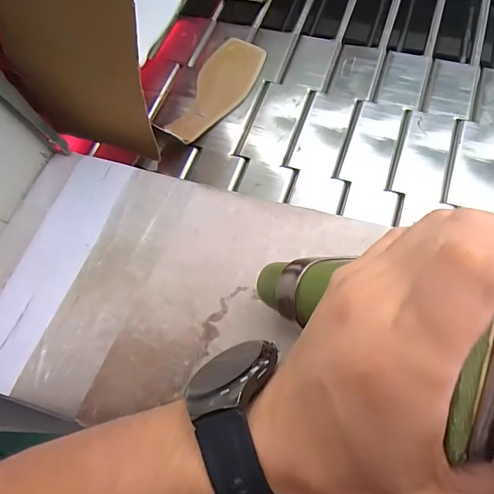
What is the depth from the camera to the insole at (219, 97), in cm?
53.1
